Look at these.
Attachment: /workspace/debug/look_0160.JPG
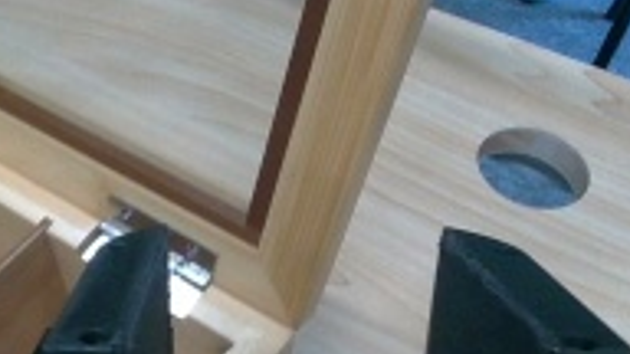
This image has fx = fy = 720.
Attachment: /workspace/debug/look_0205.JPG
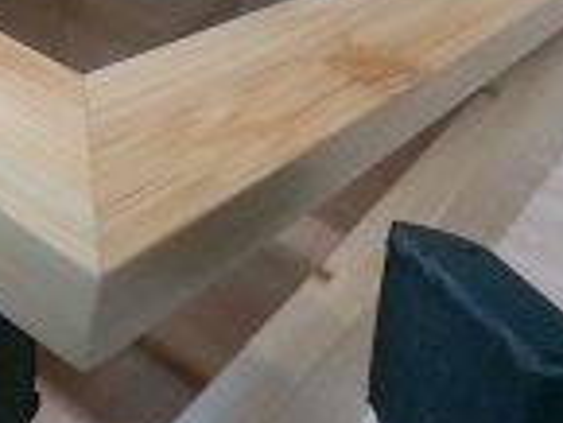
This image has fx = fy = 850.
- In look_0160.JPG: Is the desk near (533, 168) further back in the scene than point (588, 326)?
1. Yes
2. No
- 1
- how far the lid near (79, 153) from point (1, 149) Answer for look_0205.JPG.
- 0.8 cm
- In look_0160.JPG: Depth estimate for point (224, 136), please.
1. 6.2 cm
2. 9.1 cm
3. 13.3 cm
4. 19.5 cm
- 4
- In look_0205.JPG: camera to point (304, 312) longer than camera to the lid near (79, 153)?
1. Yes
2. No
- 1
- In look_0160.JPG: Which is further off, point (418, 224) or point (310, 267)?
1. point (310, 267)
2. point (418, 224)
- 2
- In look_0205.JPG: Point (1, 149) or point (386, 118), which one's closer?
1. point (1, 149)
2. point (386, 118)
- 1
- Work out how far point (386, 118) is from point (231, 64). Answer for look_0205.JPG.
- 2.4 cm
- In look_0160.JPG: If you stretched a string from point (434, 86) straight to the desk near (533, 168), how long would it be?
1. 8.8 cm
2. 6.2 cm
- 2
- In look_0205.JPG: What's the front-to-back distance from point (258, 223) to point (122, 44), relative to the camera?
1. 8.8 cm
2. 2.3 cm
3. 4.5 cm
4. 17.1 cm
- 4
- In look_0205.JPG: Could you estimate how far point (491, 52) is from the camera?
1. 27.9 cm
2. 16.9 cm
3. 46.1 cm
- 2
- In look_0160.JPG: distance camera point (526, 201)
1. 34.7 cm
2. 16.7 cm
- 1
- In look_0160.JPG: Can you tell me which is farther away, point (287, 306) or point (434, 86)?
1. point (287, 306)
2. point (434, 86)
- 2
